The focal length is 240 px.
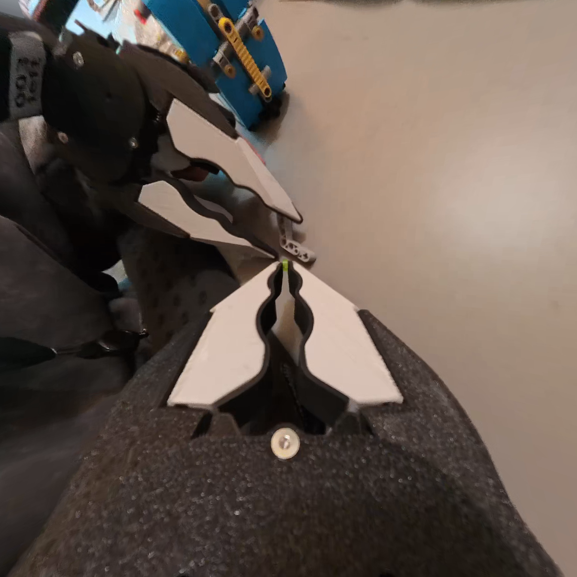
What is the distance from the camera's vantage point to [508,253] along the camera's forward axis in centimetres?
12.3

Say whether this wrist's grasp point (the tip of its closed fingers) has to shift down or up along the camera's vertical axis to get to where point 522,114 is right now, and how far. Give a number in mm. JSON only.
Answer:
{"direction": "up", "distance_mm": 82}

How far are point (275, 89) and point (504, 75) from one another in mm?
175

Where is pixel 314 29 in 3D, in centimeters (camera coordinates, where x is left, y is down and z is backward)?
(-2.6, -25.9, -24.2)

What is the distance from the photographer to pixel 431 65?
169 millimetres

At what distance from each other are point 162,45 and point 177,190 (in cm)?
46.2

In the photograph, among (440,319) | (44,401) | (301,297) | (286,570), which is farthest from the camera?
(44,401)

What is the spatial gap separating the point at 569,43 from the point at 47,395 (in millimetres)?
398

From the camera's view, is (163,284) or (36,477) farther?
(163,284)

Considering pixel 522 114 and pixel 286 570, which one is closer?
pixel 286 570

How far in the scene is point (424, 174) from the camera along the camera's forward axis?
154 millimetres

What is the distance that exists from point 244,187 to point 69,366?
0.660 feet

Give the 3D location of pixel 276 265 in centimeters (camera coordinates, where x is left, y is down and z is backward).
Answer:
(0.6, -1.2, -12.8)

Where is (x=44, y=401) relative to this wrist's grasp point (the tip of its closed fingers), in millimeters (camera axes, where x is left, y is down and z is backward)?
(179, 98, -26)

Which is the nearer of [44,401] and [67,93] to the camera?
[67,93]

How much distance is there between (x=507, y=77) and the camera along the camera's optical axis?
0.469 ft

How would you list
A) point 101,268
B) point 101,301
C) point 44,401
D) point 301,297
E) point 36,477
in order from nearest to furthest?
point 301,297, point 36,477, point 44,401, point 101,301, point 101,268

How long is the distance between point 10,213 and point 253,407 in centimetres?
31.2

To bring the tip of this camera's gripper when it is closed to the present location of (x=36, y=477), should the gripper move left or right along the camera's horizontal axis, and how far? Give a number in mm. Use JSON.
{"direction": "left", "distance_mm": 158}

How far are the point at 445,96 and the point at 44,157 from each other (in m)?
0.35

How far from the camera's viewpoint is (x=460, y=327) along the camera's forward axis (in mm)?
125

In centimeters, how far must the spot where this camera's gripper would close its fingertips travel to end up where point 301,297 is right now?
5.3

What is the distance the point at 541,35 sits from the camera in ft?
0.46

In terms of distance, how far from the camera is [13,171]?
232mm

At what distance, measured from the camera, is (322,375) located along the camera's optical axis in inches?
2.76

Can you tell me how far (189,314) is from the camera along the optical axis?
20.0cm

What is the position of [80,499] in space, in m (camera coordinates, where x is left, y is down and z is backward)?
(0.040, 0.041, -0.047)
